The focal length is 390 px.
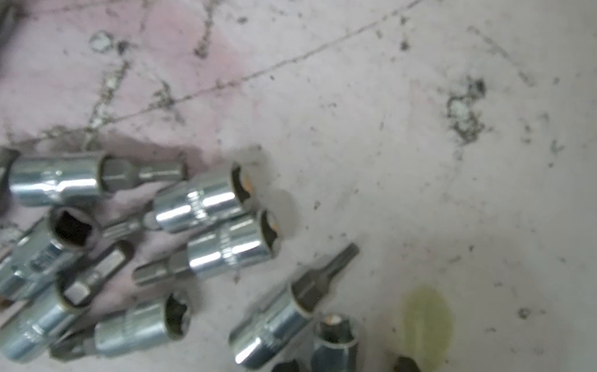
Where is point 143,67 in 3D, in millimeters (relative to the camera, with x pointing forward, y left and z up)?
(86, 33, 24)

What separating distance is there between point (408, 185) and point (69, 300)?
7.9 cm

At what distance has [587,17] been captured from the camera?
0.237 ft

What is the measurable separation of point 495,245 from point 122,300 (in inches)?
3.52

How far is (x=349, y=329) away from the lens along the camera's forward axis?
0.09 metres

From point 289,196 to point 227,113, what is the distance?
0.071ft

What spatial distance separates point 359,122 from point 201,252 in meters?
0.04

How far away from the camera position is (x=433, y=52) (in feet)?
0.26

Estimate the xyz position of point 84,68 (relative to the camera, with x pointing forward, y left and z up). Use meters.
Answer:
(0.088, 0.046, 0.024)

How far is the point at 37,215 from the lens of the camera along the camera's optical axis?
0.318 feet

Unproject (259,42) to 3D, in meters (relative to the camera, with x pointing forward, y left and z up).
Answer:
(0.082, 0.008, 0.029)

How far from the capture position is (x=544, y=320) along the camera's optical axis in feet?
0.29

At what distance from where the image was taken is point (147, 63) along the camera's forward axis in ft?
0.28

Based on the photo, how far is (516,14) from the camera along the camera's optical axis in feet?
0.24

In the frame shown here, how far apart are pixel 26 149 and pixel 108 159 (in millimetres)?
22

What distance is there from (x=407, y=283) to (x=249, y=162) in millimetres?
45

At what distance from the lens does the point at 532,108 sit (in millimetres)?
78

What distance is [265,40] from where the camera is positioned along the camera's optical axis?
8.2cm
